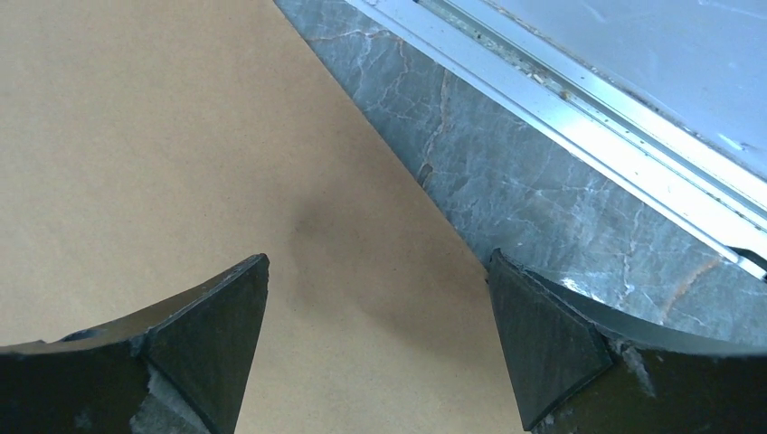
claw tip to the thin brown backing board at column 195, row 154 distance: 10.2 centimetres
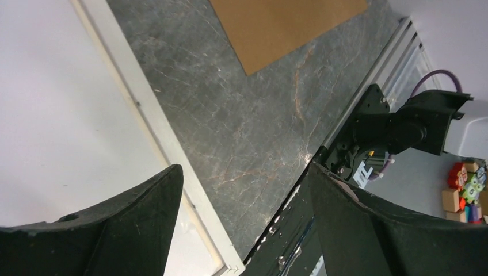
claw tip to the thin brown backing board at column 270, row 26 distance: 26.3 centimetres
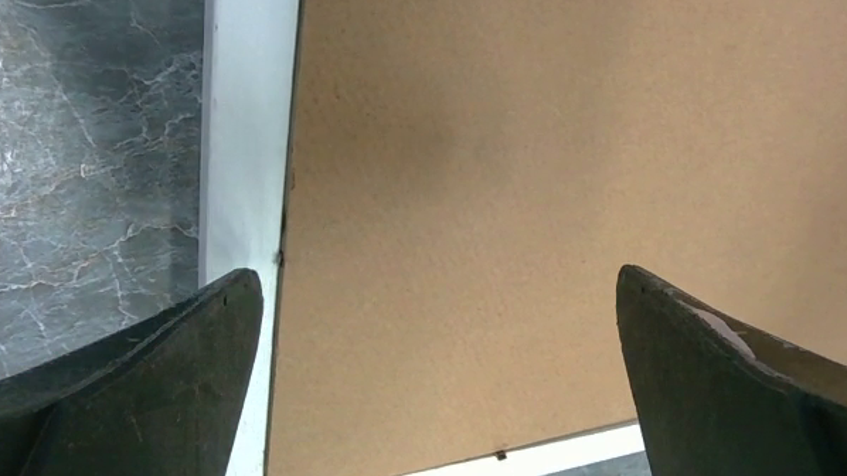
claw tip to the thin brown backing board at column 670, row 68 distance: 10.6 centimetres
